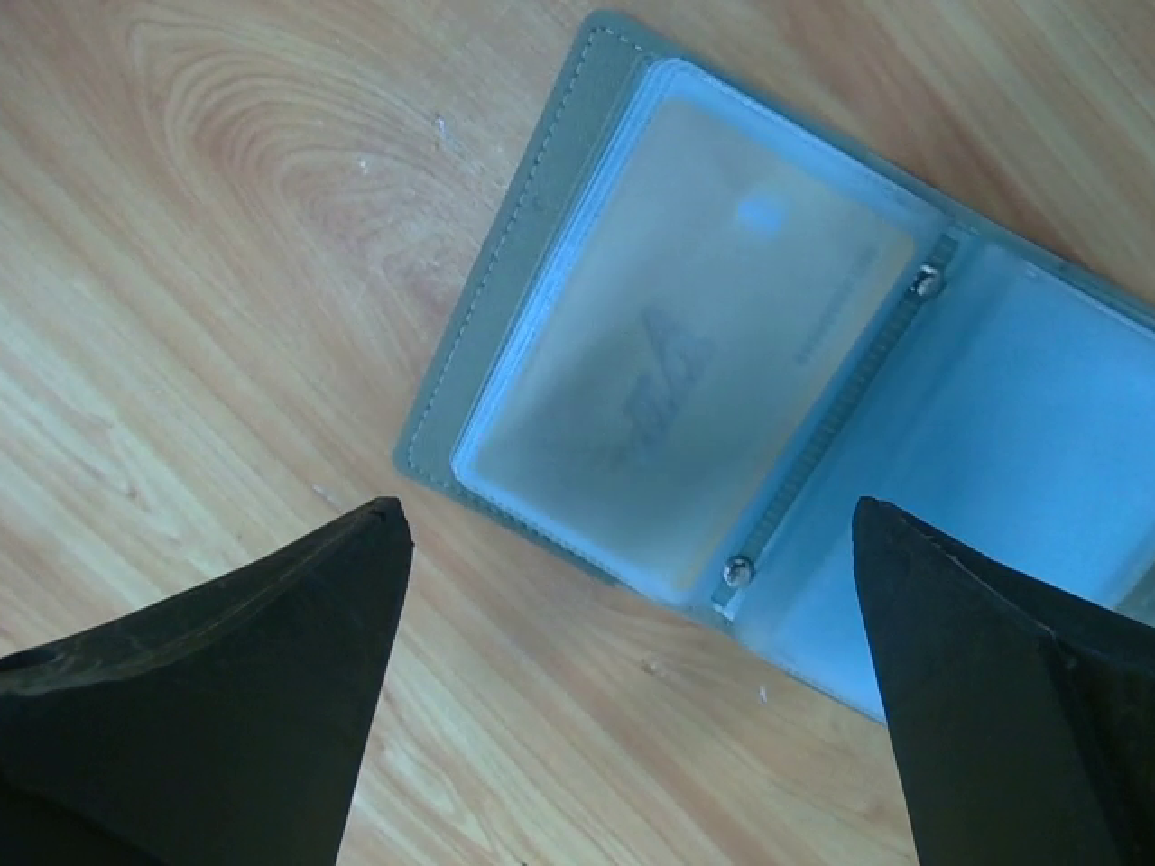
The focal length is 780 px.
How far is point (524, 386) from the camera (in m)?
0.160
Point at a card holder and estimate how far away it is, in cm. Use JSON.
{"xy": [762, 341], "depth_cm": 15.0}
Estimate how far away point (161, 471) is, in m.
0.185
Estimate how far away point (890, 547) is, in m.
0.125
